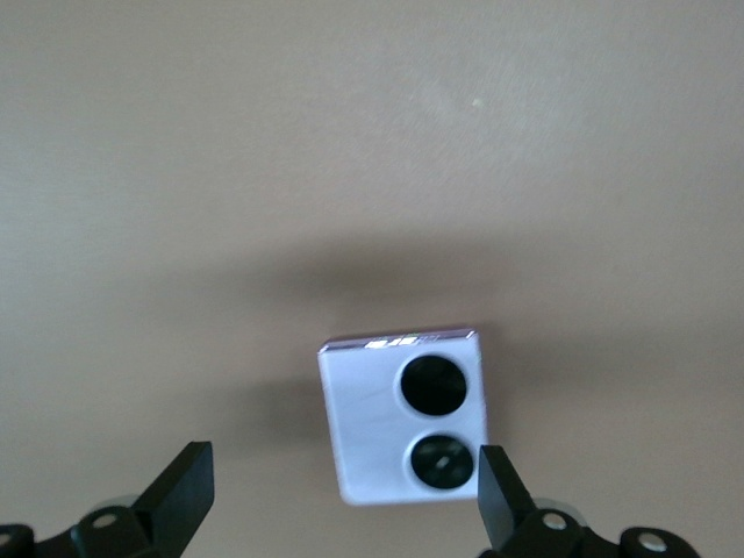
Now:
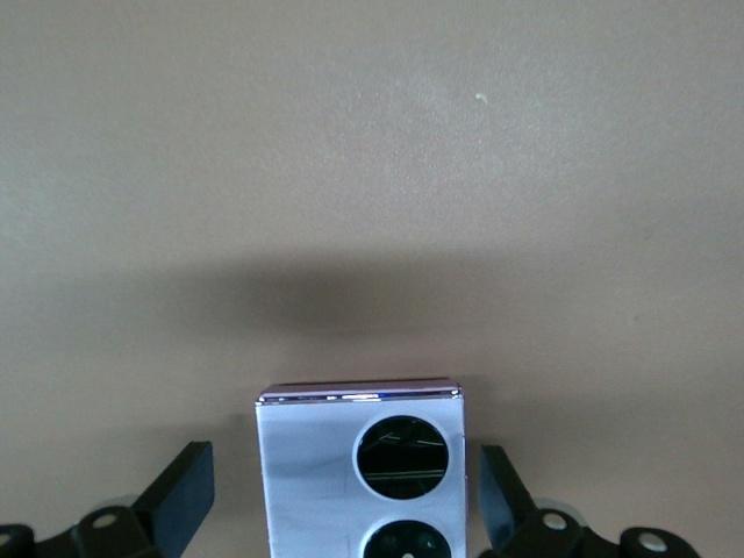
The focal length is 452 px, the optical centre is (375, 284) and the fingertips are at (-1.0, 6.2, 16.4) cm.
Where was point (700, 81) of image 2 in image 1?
[654, 74]
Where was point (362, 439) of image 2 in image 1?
[402, 373]
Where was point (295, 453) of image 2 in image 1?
[351, 387]
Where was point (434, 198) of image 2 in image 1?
[445, 185]
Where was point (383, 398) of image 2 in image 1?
[416, 342]
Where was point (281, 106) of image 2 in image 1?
[322, 122]
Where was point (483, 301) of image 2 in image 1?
[490, 263]
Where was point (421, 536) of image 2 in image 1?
[451, 445]
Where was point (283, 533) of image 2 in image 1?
[346, 448]
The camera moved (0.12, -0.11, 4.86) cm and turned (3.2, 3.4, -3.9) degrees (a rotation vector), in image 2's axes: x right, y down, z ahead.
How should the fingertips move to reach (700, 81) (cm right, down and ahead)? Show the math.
In image 1: (654, 74)
Lens distortion: small
Corrected for the turn = (654, 74) rotated by (-3.2, -3.4, 3.9) degrees = (624, 128)
Parallax in x = 624 - 700 = -76 px
Pixels from centre = 624 - 375 = 249 px
Depth = (focal length * move right - pixels from centre * move ahead) / parallax = (452 * 0.12 - 249 * 4.86) / (-76) = (54.24 - 1210.14) / (-76) = -1155.9 / (-76) = 15.2 cm
Right of the camera = (x - centre x) * depth / focal length = (700 - 375) * 15.2 / 452 = 10.9 cm
Down from the camera = (y - centre y) * depth / focal length = (81 - 284) * 15.2 / 452 = -6.8 cm
Offset = (right, down, depth) - fingertips = (10.9, -6.8, 15.2) - (-1.0, 6.2, 16.4) = (11.9, -13.0, -1.2) cm
Between the fingers? no
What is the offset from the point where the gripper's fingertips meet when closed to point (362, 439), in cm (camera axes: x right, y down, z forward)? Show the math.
In image 1: (402, 373)
Lens distortion: small
Corrected for the turn = (402, 373) rotated by (-3.2, -3.4, 3.9) degrees = (368, 400)
Parallax in y = 400 - 439 = -39 px
Pixels from centre = 400 - 284 = 116 px
Depth = (focal length * move down - pixels from centre * move ahead) / parallax = (452 * (-0.11) - 116 * 4.86) / (-39) = (-49.72 - 563.76) / (-39) = -613.48 / (-39) = 15.7 cm
Right of the camera = (x - centre x) * depth / focal length = (362 - 375) * 15.7 / 452 = -0.5 cm
Down from the camera = (y - centre y) * depth / focal length = (439 - 284) * 15.7 / 452 = 5.4 cm
Offset = (right, down, depth) - fingertips = (-0.5, 5.4, 15.7) - (-1.0, 6.2, 16.4) = (0.5, -0.8, -0.7) cm
Between the fingers? yes
